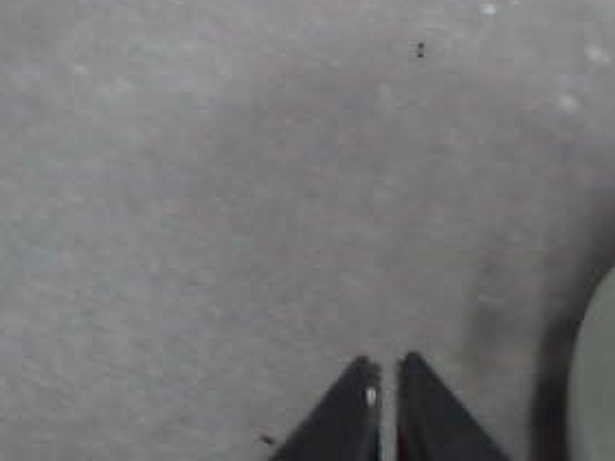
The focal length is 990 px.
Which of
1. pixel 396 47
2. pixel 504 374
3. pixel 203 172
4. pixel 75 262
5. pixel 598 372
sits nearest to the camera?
pixel 598 372

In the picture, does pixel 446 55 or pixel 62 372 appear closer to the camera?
pixel 62 372

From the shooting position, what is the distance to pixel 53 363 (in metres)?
0.271

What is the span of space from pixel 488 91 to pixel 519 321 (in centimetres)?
15.9

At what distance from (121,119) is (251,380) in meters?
0.120

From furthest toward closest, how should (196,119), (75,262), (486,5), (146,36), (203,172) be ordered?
1. (486,5)
2. (146,36)
3. (196,119)
4. (203,172)
5. (75,262)

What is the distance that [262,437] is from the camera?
27.4 centimetres

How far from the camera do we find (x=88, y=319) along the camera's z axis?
0.938 feet

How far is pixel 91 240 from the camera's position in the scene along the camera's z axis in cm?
30.9

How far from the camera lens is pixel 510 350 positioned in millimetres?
331

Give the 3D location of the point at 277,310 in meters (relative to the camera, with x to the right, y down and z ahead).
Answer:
(-0.009, 0.024, 0.312)

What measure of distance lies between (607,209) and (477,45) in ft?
0.423

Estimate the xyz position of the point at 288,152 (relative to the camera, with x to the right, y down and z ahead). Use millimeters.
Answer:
(-7, -29, 376)

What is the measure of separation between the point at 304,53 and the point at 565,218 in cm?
13.5

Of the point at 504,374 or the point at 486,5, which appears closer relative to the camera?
the point at 504,374

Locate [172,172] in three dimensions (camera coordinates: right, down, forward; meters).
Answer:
(-0.046, -0.020, 0.345)

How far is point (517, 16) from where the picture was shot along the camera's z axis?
551 millimetres

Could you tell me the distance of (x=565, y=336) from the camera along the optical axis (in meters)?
0.346

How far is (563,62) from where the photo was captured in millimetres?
525

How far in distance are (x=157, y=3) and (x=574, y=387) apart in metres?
0.248

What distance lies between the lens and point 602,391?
259 mm

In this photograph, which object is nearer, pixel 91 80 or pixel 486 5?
pixel 91 80

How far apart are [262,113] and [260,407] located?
0.473 feet
